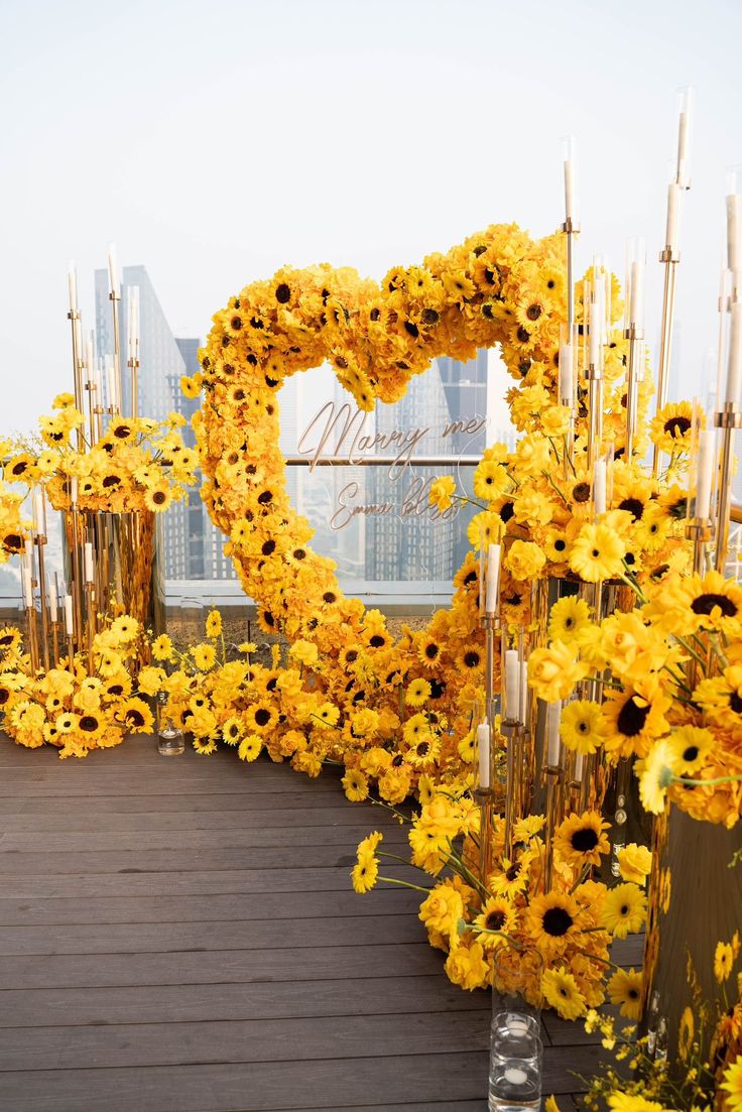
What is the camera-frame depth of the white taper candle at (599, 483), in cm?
146.1
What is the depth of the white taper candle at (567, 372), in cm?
175.9
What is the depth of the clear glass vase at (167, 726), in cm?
283.2
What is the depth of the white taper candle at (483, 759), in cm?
167.3
